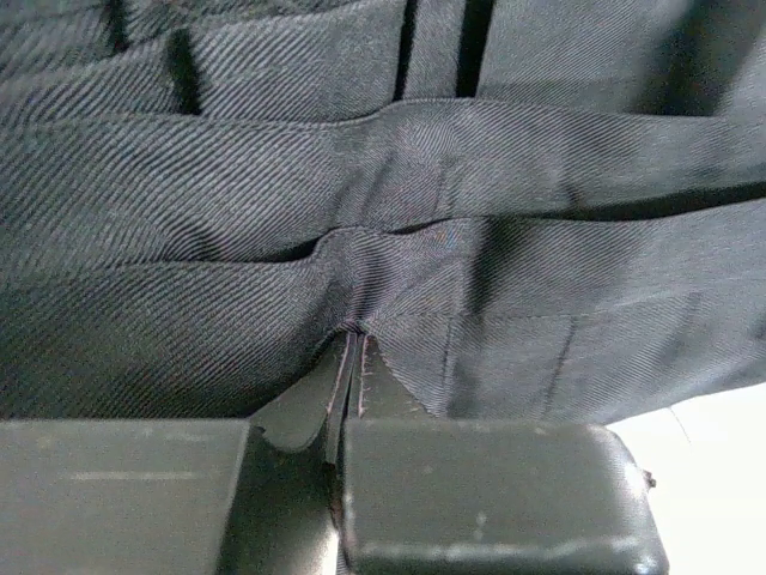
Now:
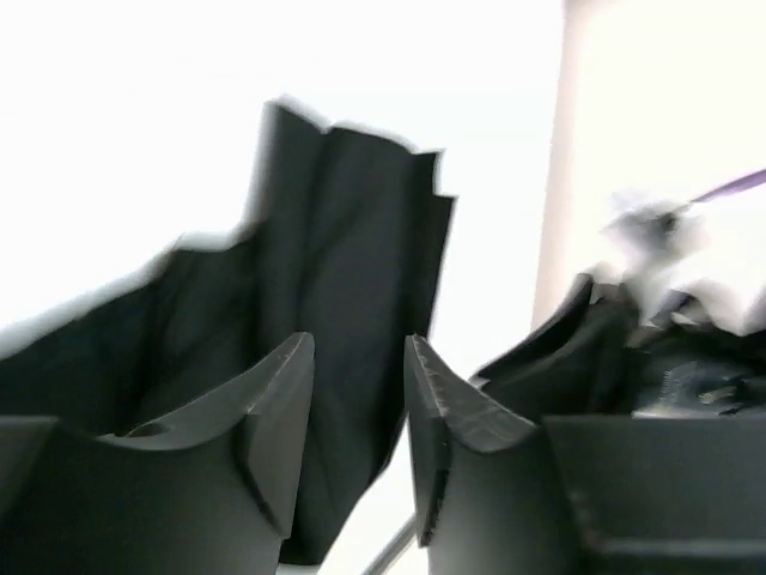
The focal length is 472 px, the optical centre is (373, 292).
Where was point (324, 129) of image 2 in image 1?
out of view
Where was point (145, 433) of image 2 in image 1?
on the gripper
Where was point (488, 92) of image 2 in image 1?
out of view
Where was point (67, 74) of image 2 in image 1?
out of view
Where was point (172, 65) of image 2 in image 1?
out of view
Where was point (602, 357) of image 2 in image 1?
out of view
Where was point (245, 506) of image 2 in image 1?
on the gripper
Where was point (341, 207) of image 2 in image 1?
out of view
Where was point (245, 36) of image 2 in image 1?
out of view
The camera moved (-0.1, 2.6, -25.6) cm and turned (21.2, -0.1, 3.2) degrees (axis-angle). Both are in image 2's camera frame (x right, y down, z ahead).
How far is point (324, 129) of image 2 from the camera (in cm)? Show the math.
Same point in image 1: out of view, so can't triangulate
Depth ~ 31.4 cm
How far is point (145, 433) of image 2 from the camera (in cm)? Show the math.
Same point in image 1: it moves with the camera, so can't triangulate
Depth ~ 6.8 cm
